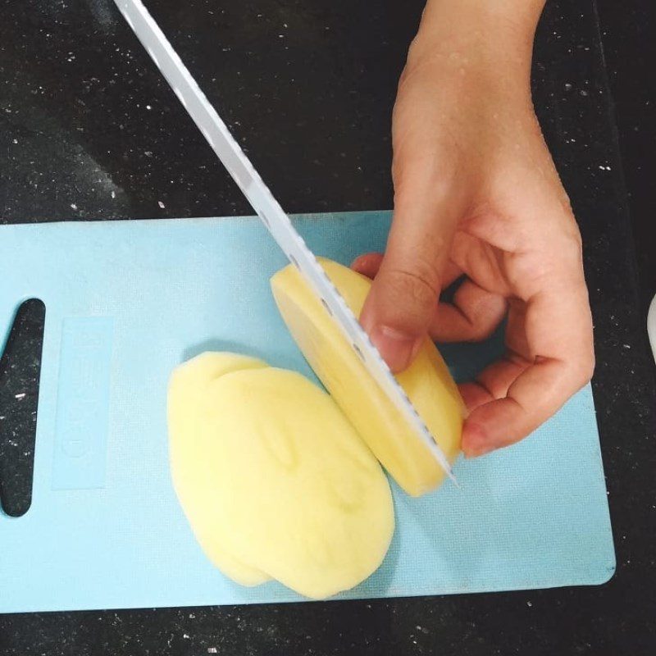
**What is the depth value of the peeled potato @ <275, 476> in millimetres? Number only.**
362

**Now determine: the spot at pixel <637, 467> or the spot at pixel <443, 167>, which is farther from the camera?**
spot at pixel <637, 467>

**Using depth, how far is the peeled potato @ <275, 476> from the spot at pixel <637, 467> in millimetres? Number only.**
147

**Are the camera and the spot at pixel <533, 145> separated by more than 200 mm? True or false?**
True.

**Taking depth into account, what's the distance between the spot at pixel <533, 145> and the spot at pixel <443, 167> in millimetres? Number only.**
41

